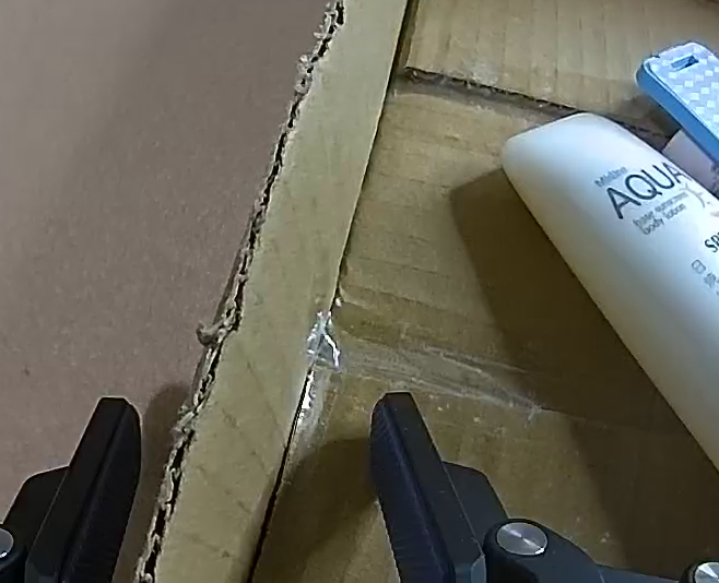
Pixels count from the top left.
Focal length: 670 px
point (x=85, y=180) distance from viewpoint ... 6.3 in
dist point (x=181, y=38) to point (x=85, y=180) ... 2.2 in
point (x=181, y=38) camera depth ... 7.2 in
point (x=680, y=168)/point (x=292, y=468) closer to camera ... point (x=292, y=468)
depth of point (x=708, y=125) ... 5.7 in
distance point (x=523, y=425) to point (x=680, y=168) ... 2.9 in
